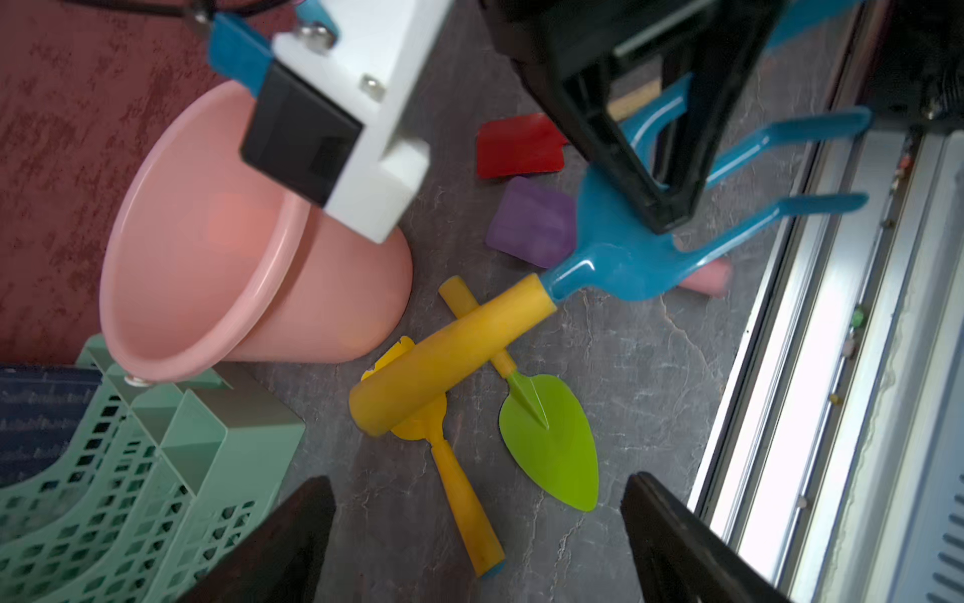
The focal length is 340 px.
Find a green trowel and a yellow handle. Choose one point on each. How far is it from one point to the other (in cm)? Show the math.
Green trowel: pixel (544, 423), depth ≈ 29.0 cm
Yellow handle: pixel (457, 350), depth ≈ 14.0 cm
Offset across the image ≈ 10.3 cm
Depth offset = 29.0 - 14.0 = 15.0 cm
Distance = sqrt(offset across the image^2 + depth offset^2) = sqrt(10.3^2 + 15.0^2) = 18.2 cm
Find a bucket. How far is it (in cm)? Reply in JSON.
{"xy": [236, 275], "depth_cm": 34.2}
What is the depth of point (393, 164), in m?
0.096
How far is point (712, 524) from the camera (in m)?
0.237
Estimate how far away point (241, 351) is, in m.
0.242
